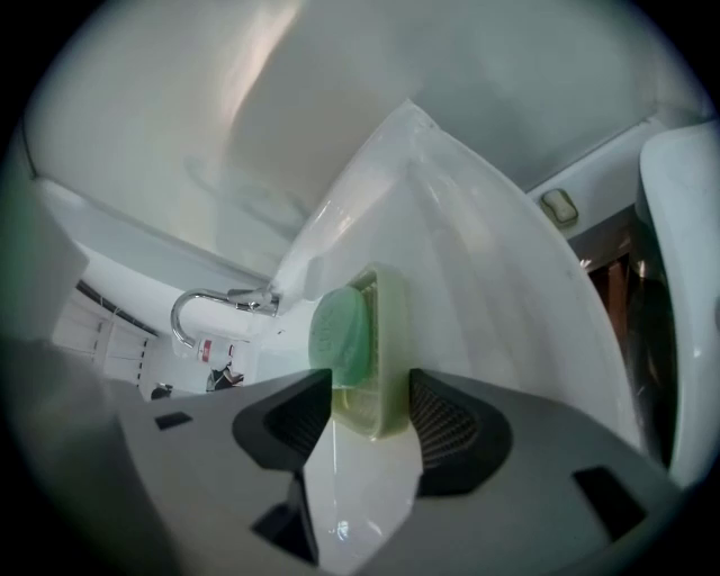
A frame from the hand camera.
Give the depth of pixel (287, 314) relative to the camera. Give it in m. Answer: It's about 0.351 meters away.
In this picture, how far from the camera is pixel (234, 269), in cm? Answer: Close to 59.5 centimeters.
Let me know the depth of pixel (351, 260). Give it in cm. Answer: 22.6 centimeters or so.
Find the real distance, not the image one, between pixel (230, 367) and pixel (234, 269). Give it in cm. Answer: Somewhere around 126.8 centimeters.
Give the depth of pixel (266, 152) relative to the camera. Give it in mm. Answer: About 263 millimeters.
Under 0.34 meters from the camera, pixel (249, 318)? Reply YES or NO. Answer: NO
